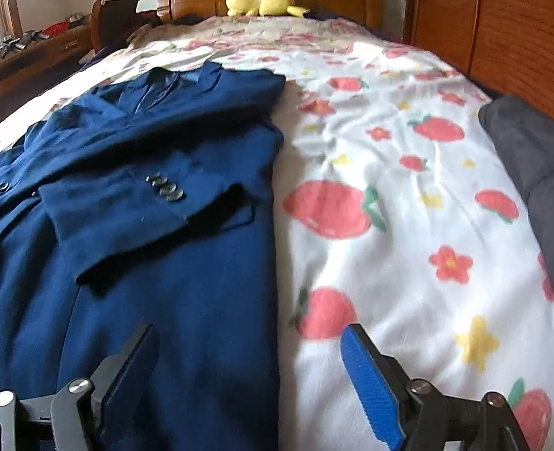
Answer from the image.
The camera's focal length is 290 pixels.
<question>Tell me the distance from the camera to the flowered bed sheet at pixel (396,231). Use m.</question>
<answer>Approximately 0.191 m</answer>
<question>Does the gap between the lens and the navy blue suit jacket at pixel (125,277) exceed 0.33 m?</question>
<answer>No</answer>
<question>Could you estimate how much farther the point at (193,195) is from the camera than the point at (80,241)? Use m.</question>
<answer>Approximately 0.045 m</answer>
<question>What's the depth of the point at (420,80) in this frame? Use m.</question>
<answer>Approximately 0.421 m</answer>
